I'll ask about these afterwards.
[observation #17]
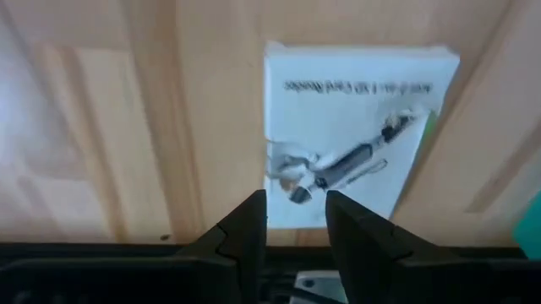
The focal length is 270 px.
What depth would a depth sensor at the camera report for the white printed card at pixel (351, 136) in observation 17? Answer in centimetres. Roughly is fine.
14
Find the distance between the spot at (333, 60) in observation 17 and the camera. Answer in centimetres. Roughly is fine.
12
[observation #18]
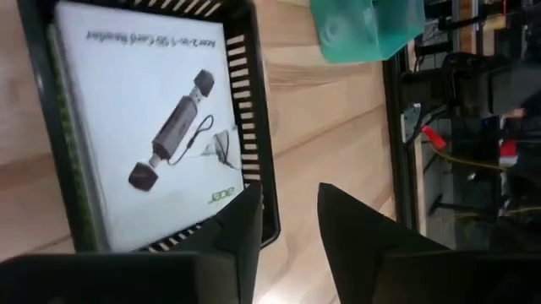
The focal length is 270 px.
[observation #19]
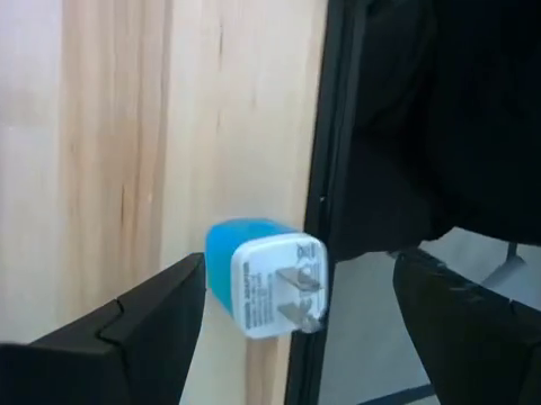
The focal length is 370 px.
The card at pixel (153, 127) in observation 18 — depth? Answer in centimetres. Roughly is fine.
14
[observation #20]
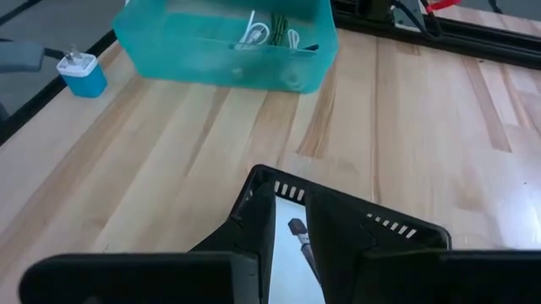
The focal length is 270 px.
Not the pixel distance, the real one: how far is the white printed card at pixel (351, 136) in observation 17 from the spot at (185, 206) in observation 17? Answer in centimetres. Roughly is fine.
12
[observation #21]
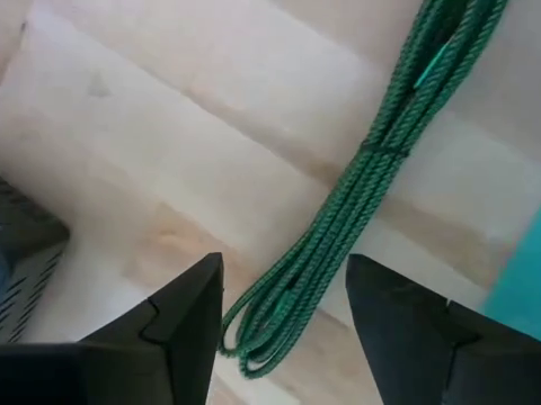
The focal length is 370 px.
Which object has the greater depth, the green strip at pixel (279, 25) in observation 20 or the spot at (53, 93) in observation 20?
green strip at pixel (279, 25) in observation 20
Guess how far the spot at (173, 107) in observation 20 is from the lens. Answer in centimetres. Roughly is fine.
32
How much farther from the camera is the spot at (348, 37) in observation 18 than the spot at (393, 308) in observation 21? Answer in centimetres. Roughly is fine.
21
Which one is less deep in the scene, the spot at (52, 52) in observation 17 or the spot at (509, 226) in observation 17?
spot at (52, 52) in observation 17
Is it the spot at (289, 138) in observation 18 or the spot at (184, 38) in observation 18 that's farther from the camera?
spot at (289, 138) in observation 18
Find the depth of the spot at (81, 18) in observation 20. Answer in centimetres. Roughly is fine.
195
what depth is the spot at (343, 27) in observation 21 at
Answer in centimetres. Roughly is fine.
14
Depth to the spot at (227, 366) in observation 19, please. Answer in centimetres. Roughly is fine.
17
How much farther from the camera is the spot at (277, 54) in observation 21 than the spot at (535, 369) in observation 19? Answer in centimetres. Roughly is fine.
8
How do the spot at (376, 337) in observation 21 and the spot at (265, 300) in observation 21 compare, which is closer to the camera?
spot at (376, 337) in observation 21
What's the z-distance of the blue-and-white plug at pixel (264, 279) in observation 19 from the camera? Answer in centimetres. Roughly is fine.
12
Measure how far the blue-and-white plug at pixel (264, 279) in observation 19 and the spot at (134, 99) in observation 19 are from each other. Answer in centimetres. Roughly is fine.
8
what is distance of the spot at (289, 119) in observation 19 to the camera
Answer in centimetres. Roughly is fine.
16
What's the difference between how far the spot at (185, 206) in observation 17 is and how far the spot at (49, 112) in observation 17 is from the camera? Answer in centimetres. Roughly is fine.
5
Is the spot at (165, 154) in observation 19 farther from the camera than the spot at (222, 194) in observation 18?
nope
